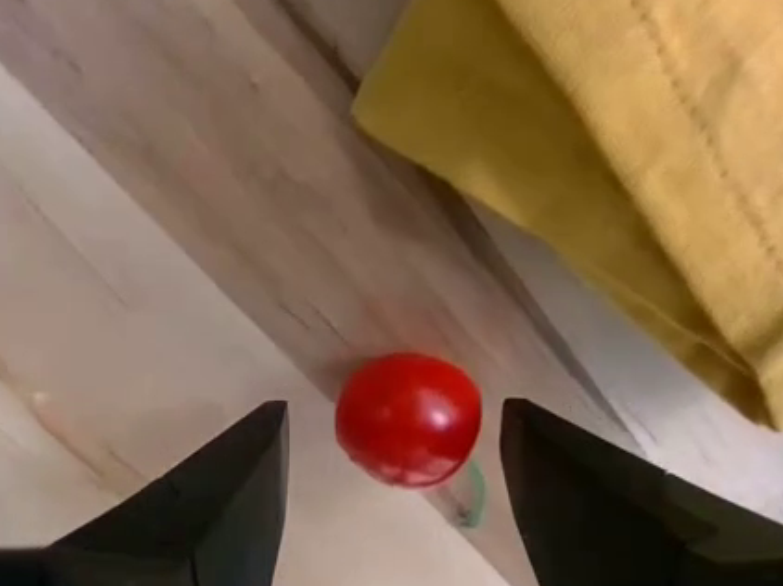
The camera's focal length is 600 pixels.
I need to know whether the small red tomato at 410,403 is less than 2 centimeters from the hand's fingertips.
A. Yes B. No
A.

